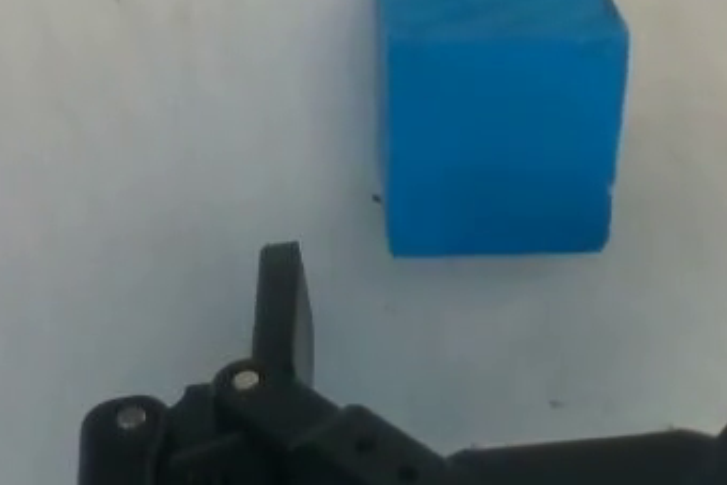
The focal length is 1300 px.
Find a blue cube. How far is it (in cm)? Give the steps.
Location: (503, 50)
Endpoints: (380, 106), (624, 100)
Span in the image = sqrt((624 - 380)^2 + (106 - 100)^2) = 244 px
Actual span ≈ 4.9 cm
Depth = focal length * actual span / span in the image = 1300 * 4.9 / 244 = 26.1 cm
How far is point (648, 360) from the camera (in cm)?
36.4
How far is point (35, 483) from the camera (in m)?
0.385
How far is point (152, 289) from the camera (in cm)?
34.6
